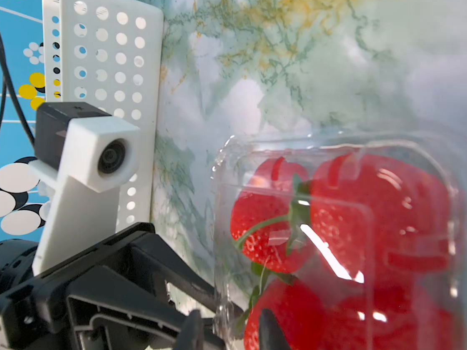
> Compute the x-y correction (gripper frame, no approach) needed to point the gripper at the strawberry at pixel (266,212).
right 0.016 metres, up 0.026 metres
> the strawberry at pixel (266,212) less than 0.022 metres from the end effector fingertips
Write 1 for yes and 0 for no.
0
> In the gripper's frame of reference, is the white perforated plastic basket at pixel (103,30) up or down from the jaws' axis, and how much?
up 0.079 metres
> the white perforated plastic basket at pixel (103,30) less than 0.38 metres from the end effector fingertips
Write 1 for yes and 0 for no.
1
